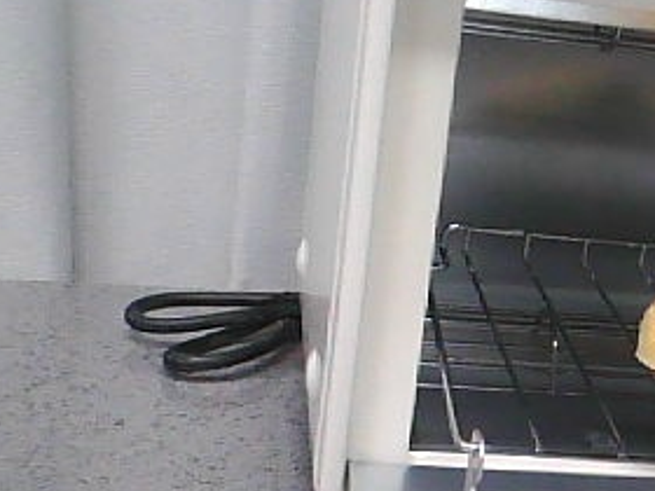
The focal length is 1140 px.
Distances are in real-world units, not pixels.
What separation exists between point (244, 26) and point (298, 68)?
0.03 metres

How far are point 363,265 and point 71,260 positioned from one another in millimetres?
323

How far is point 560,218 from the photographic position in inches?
22.92

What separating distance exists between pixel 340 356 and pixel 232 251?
0.29 metres

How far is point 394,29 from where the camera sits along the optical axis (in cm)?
30.4

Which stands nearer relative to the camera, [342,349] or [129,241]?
[342,349]

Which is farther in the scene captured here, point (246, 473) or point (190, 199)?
point (190, 199)

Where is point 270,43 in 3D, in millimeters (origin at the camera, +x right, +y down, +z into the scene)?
(-27, -98, 571)

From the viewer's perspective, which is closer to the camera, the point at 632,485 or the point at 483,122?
the point at 632,485

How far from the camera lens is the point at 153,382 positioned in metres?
0.50

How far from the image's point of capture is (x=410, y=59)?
1.009 ft

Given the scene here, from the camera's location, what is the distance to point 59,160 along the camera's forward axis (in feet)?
1.95

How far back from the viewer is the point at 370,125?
1.006 ft

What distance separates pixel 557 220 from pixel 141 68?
22.0 cm

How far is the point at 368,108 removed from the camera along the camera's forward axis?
30.5cm

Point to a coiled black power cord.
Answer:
(218, 330)

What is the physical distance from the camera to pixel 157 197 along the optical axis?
1.996ft

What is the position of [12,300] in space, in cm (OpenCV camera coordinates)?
(-14.8, 2.7, 57.4)
